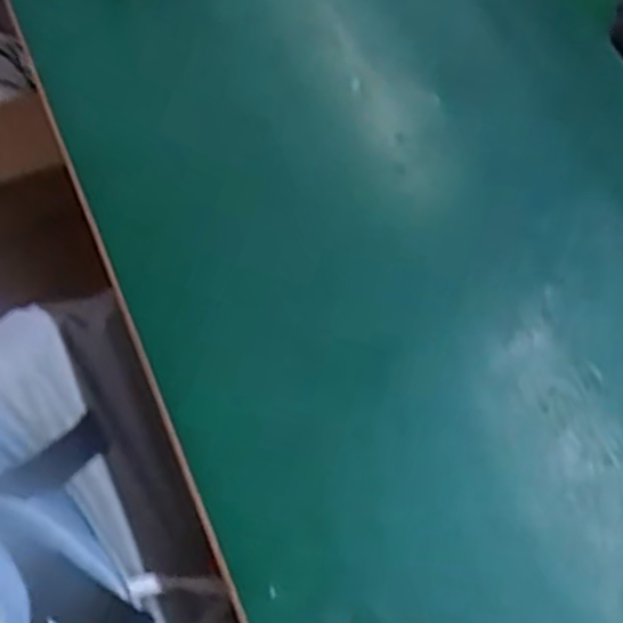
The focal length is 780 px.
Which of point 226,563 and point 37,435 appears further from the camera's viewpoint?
point 37,435

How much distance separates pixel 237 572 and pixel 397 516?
0.071 meters

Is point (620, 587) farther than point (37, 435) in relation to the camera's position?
No

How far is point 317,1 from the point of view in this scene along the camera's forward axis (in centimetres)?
51.2

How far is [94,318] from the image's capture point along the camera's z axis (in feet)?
1.751

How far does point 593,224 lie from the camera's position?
0.368 metres

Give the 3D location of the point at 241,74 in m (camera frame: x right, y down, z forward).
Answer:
(-0.040, -0.139, 0.463)

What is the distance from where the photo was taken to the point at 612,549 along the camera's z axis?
0.318m

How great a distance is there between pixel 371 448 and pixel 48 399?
22.5cm

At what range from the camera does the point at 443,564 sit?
323 mm

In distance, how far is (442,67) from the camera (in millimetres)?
462

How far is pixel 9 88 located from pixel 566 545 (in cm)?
86.6

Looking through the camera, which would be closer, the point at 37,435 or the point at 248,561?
the point at 248,561

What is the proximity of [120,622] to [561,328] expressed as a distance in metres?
0.248

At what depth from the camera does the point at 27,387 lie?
0.487 meters

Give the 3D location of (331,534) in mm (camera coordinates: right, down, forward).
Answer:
(9, 96, 333)

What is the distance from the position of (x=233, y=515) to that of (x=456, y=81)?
0.275m

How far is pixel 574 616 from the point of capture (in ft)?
1.008

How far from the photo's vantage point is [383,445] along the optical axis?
0.352m

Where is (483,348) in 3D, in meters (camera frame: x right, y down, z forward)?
(0.082, 0.018, 0.364)

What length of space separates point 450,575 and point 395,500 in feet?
0.130
